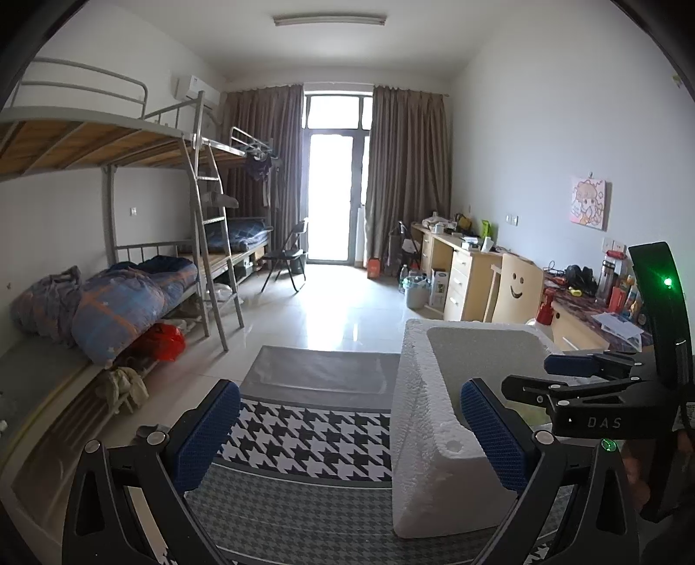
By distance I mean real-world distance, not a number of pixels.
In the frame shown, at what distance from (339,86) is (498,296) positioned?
11.474ft

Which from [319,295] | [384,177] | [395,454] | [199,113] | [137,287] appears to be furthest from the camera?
[384,177]

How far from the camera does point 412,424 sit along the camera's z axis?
0.196 metres

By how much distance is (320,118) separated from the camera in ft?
10.314

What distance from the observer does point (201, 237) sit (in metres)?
1.423

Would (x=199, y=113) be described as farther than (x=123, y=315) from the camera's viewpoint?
Yes

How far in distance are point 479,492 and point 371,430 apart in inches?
7.92

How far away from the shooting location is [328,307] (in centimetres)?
255.7

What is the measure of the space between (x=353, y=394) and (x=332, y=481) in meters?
0.156

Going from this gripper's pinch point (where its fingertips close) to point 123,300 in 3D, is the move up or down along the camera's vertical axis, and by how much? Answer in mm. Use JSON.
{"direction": "up", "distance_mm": 46}

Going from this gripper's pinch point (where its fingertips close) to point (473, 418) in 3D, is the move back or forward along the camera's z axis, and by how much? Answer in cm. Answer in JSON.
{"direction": "back", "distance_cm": 3.5}

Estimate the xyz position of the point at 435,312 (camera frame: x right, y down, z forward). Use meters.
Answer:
(0.842, 0.093, 2.519)

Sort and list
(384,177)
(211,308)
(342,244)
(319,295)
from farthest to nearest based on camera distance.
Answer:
(342,244)
(384,177)
(319,295)
(211,308)

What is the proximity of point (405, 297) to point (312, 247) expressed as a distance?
176.1 centimetres

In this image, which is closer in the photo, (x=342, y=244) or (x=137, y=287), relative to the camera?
(x=137, y=287)

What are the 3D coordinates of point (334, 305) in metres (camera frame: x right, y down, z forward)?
(-0.143, 0.029, 2.592)

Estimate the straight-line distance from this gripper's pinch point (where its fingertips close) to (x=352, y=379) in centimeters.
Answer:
31.0

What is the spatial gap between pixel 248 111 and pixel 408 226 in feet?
9.396

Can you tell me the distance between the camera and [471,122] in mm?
2430

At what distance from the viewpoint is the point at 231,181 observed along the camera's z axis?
3284 millimetres

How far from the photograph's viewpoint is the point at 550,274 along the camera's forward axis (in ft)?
3.989

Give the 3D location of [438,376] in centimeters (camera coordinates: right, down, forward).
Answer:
(6.7, 5.5, 18.8)

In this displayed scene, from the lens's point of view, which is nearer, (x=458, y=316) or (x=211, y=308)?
(x=458, y=316)

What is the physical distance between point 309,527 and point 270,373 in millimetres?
273

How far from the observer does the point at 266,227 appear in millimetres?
3276

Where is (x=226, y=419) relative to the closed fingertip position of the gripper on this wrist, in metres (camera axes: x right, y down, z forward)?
(-0.048, 0.012, -0.039)

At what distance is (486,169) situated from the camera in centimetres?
229.7
